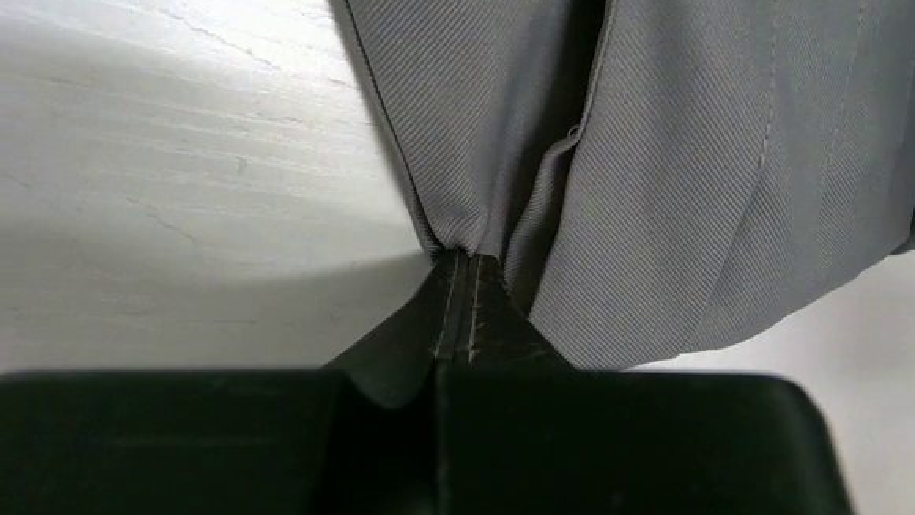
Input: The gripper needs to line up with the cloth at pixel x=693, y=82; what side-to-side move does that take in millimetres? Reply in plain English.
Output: My estimate is 55mm right.
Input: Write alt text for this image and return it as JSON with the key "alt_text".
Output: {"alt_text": "Close-up from a wrist camera of dark gripper fingers pinching grey stitched fabric over a pale surface"}
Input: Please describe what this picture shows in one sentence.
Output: A black gripper pinches the edge of a grey, ribbed-looking piece of fabric with stitched seams, above a whitish surface with faint streaks.
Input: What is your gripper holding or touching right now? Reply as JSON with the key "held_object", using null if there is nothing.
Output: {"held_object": "grey fabric"}
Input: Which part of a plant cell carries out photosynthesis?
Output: Photosynthesis takes place in the chloroplasts.
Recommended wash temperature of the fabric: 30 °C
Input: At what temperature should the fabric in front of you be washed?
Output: It should be washed at 30 °C.
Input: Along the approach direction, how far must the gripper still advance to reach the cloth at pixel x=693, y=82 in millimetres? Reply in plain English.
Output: The cloth at pixel x=693, y=82: 39mm.
